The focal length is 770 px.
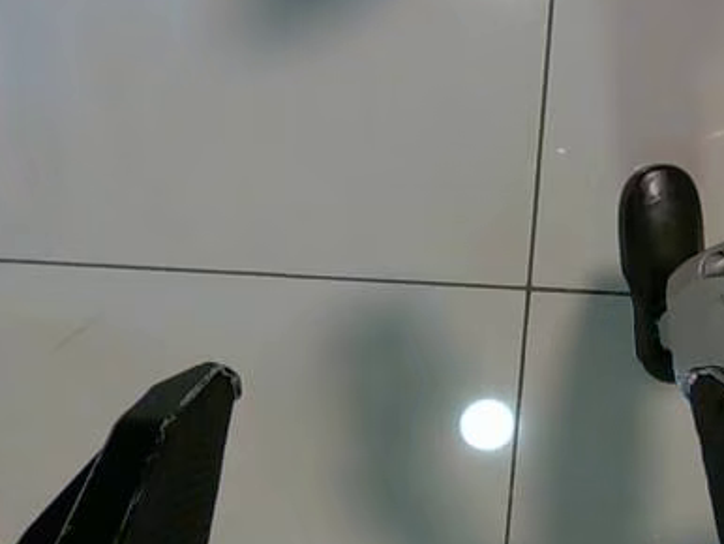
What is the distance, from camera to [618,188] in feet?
2.114

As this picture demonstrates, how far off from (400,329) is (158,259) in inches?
9.63

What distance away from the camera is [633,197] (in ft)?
2.068

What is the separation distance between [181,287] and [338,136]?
224 millimetres

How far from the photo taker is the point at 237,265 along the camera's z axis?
0.733 m

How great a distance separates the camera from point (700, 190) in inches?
24.89

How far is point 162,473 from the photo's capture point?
86 millimetres

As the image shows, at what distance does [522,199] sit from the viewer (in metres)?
0.661

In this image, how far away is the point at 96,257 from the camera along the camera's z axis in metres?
0.772

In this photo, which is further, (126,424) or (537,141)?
(537,141)

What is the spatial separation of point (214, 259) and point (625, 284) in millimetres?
380

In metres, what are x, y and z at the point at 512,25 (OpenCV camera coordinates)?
(0.128, -0.207, 0.639)

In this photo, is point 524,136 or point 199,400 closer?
point 199,400

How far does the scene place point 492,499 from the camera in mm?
726

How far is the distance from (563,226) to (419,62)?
188mm

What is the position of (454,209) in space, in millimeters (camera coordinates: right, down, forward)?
(84, -56, 674)

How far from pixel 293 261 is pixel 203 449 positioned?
618mm

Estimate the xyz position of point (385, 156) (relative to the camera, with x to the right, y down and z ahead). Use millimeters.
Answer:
(23, -102, 677)

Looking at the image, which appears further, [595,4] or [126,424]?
[595,4]

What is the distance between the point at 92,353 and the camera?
31.51 inches

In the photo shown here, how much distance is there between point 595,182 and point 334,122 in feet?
0.765
